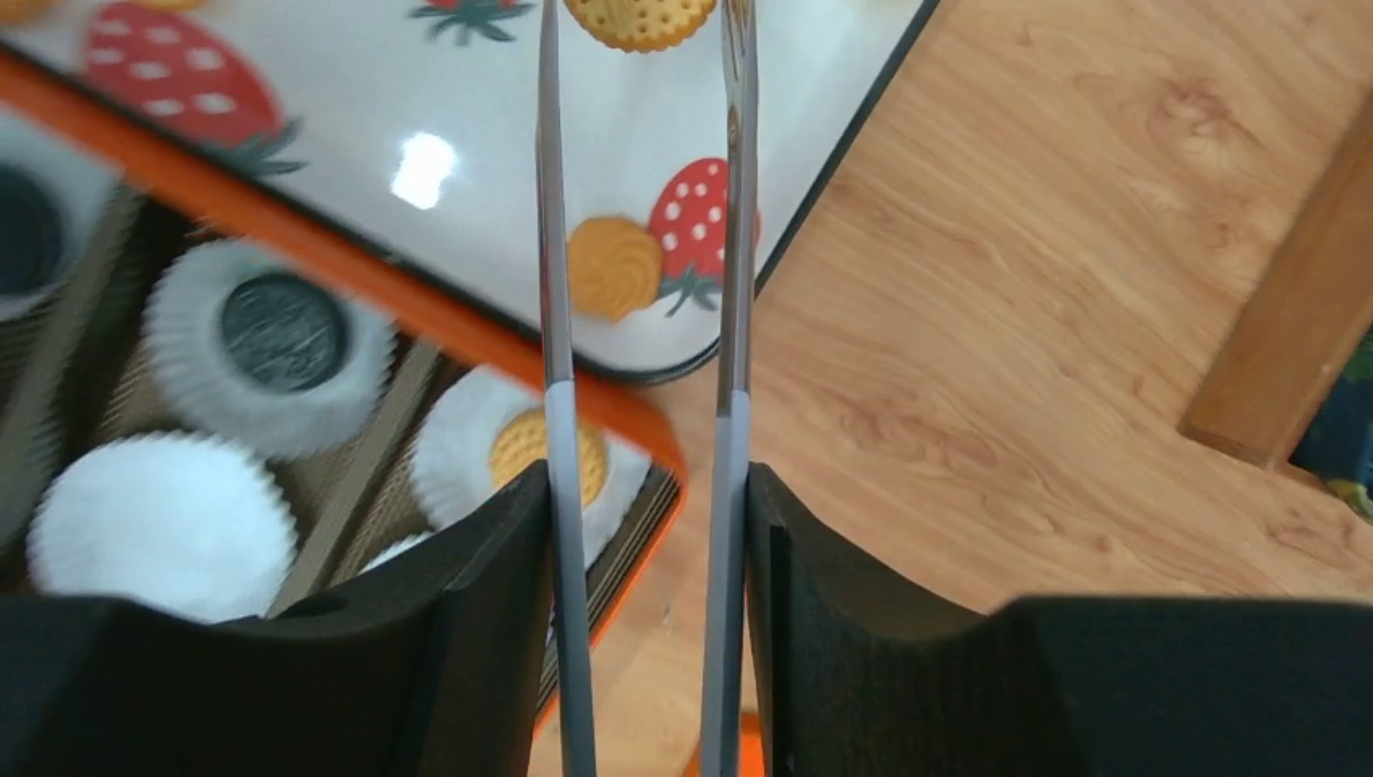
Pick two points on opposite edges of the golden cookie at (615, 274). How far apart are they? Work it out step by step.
Actual size: about 4.1 cm
Opposite edges: (615, 217), (615, 321)
Apparent size = 321 - 217 = 104 px
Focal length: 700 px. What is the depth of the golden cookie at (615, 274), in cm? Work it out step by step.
Distance from the camera = focal length * actual size / apparent size = 700 * 4.1 / 104 = 27.6 cm
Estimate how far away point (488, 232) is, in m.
0.274
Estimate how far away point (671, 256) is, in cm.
28.4
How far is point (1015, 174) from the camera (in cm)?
29.8
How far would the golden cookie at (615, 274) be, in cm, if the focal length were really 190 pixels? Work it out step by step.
Distance from the camera = focal length * actual size / apparent size = 190 * 4.1 / 104 = 7.5 cm
